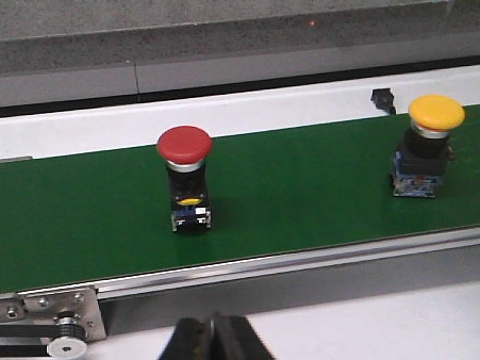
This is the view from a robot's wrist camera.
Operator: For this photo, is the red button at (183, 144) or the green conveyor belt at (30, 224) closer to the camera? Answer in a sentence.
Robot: Between the red button at (183, 144) and the green conveyor belt at (30, 224), the one that comes first in depth is the red button.
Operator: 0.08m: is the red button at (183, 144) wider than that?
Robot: nope
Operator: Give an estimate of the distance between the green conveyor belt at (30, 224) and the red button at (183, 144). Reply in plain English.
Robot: Straight-line distance, the green conveyor belt at (30, 224) to the red button at (183, 144): 0.151m.
